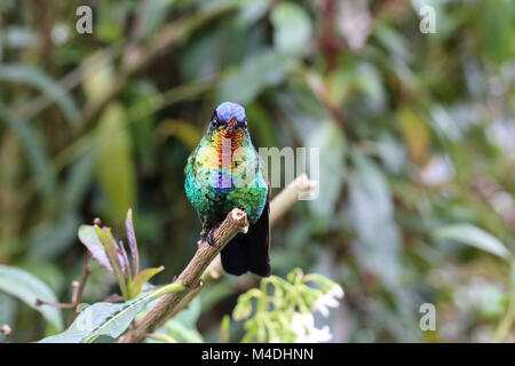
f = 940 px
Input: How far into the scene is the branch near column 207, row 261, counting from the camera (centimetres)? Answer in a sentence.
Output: The depth is 40.7 cm.
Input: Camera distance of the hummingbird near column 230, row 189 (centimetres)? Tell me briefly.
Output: 41.7 cm, roughly.
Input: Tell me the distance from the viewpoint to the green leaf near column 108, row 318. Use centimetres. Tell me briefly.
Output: About 42.2 cm.
